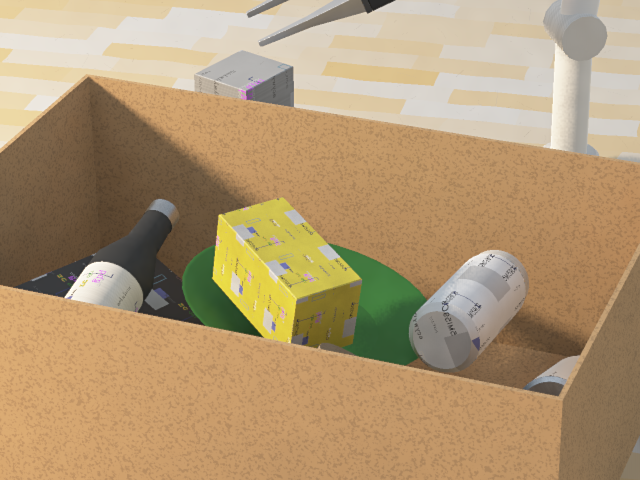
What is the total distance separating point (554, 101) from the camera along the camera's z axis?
2.300 m

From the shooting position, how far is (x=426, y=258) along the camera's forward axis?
2.035 metres

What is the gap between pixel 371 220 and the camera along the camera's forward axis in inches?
80.25

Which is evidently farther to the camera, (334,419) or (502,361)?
(502,361)

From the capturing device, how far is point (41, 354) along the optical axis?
1.741 m

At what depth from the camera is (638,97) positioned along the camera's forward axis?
2538mm

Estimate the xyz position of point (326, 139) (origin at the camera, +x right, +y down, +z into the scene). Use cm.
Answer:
(0.6, -9.6, 201.4)

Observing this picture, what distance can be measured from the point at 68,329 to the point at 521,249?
1.592ft

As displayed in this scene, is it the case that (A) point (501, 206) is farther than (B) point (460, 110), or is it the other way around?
(B) point (460, 110)

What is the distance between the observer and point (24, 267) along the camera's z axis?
2024mm

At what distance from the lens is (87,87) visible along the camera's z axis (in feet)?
6.843

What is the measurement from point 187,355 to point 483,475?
255 mm

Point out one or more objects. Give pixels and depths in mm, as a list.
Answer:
- jar [469, 311]: 1800 mm

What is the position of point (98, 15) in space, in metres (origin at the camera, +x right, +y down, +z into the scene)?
(-0.292, -0.296, 2.776)

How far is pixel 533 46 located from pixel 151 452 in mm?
1098

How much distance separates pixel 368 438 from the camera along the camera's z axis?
1.654m

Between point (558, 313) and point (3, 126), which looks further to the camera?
point (3, 126)

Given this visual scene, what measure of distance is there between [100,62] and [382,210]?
28.69 inches
